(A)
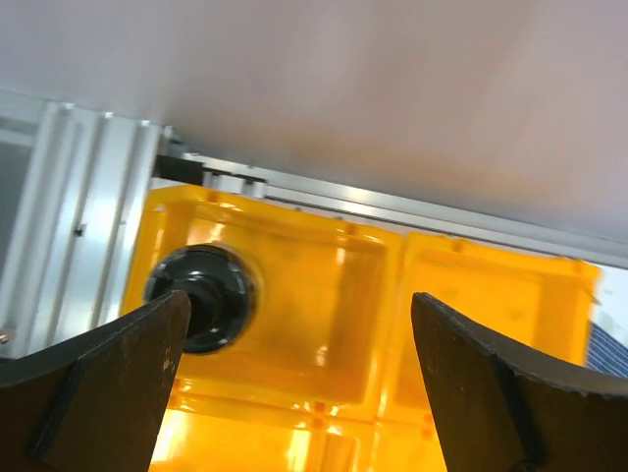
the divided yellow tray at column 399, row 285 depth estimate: 24.2 centimeters
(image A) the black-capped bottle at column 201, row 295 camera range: 16.8 centimeters
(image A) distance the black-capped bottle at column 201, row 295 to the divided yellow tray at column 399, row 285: 12.6 centimeters
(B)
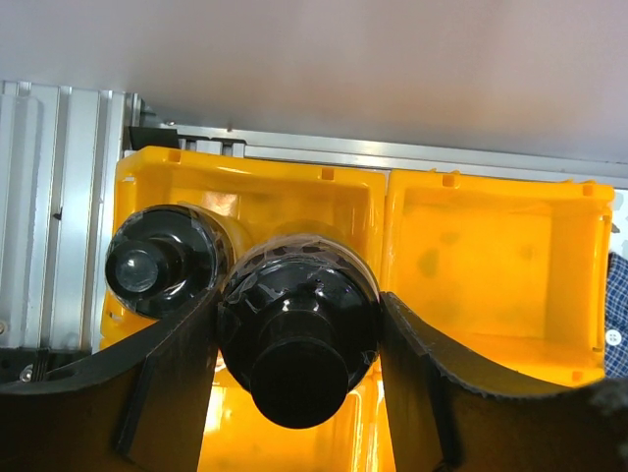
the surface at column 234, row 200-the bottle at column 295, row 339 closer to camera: the bottle at column 295, row 339
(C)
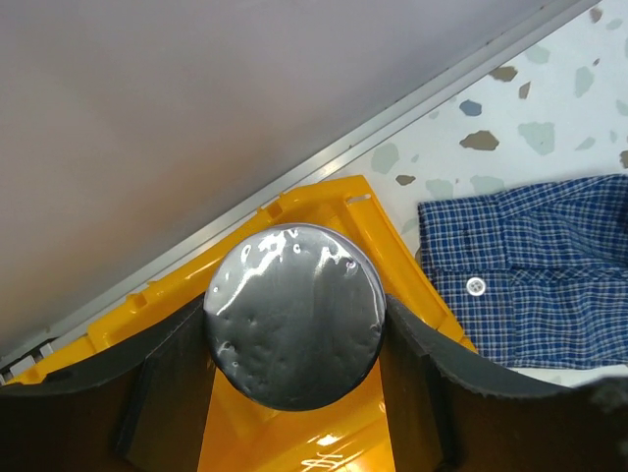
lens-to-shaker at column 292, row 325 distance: 11.5 centimeters
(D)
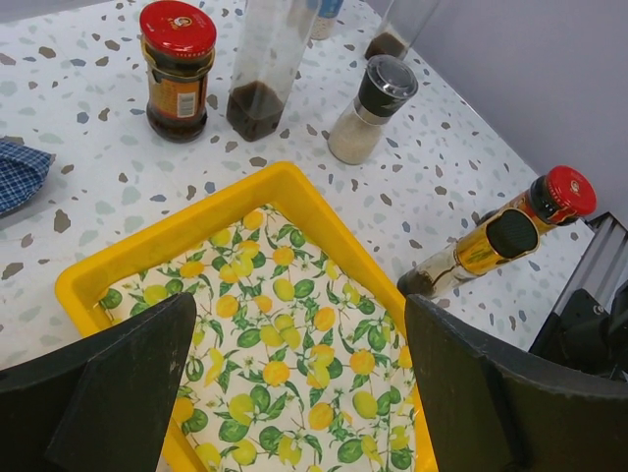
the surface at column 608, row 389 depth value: 6.1 centimeters
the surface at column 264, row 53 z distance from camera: 36.9 centimeters
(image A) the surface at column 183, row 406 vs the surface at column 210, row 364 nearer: the surface at column 183, row 406
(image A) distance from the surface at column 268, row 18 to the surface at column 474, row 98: 9.8 centimeters
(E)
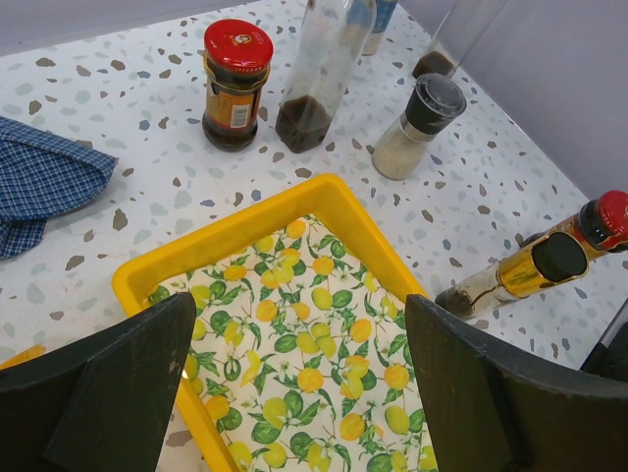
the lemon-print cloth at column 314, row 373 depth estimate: 34.7 centimeters
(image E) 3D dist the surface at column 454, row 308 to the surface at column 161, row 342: 37.2 centimeters
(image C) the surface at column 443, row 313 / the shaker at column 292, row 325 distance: 14.2 centimeters
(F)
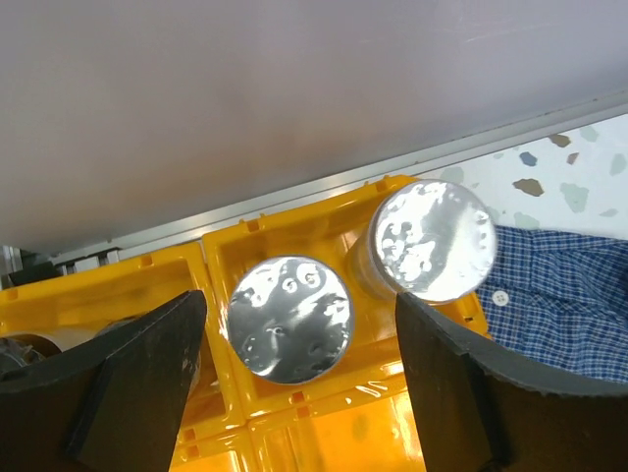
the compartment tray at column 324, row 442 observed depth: 29.9 centimeters
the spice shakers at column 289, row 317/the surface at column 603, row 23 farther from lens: the surface at column 603, row 23
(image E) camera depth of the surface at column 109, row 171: 37.4 centimeters
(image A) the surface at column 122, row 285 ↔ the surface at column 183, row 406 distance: 12.3 centimeters
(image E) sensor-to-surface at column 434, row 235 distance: 50.3 centimeters
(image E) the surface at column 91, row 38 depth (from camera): 48.5 centimeters
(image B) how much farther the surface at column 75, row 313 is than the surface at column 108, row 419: 22.2 centimeters
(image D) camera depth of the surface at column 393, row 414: 37.7 centimeters
